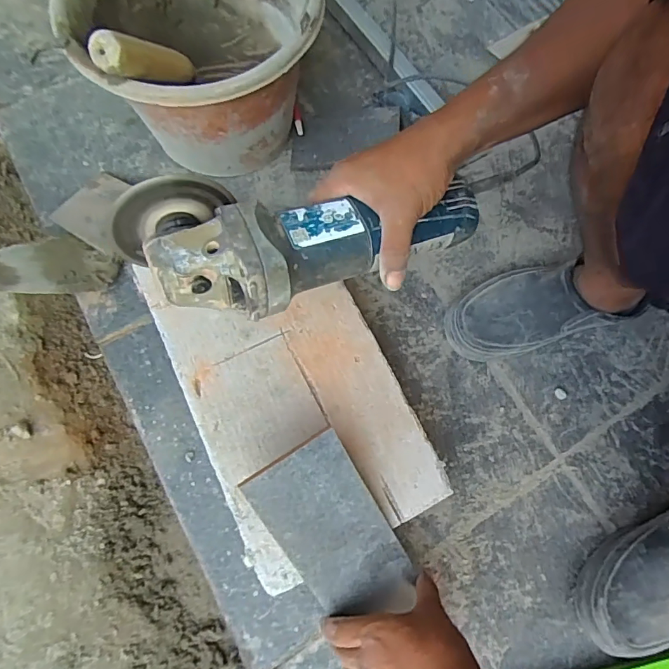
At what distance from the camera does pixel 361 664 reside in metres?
0.384

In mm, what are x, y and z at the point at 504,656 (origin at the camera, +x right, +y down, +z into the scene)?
(178, 333, 475)

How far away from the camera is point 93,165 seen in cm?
67.3

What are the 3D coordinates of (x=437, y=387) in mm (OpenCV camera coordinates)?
(128, 65, 563)

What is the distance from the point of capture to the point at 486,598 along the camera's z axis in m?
0.493

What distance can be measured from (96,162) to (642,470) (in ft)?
2.711

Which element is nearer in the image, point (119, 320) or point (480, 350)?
point (480, 350)

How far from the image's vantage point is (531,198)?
2.144 ft

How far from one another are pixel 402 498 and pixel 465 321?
0.706 ft

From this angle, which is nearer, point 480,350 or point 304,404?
point 304,404

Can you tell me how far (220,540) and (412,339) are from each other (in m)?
0.315

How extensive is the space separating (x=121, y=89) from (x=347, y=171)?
277mm

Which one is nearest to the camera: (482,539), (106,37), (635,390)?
(106,37)

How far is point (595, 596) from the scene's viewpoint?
1.507 feet

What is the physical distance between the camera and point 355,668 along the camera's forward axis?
0.389 metres

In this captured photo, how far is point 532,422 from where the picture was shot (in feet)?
1.811

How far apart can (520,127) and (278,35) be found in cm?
45.1

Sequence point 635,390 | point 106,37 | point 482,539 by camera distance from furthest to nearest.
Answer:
point 635,390 → point 482,539 → point 106,37

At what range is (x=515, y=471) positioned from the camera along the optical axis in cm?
53.3

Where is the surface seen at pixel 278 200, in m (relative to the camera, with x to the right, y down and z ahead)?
(-0.077, -0.189, 0.657)

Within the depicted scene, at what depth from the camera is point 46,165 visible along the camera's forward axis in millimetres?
673

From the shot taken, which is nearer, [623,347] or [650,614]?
[650,614]

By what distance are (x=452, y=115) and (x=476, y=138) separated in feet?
0.088
